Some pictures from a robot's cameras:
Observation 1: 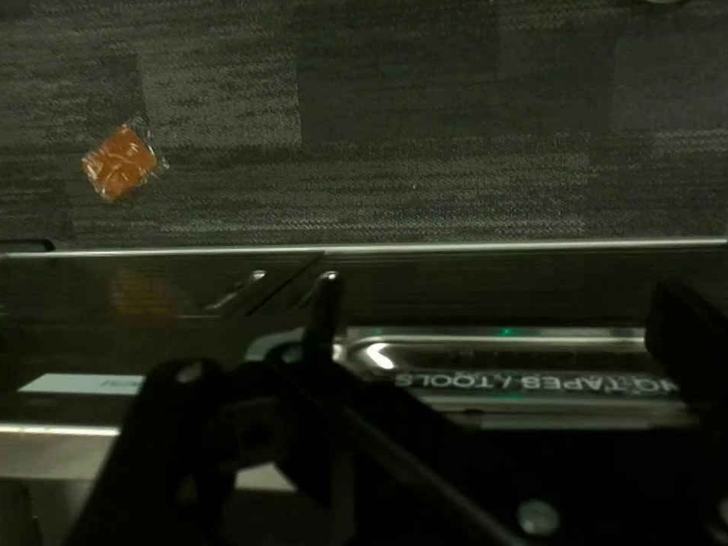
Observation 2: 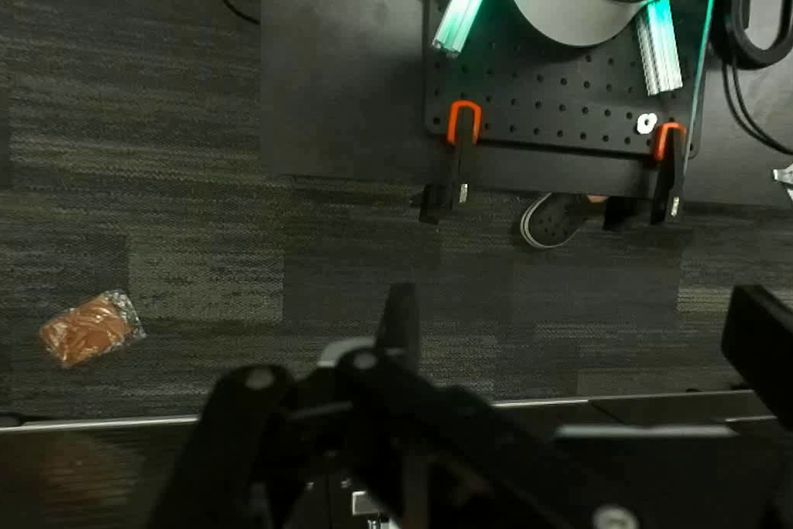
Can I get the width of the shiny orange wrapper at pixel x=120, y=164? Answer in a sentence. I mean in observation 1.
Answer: That'd be about 118 mm.
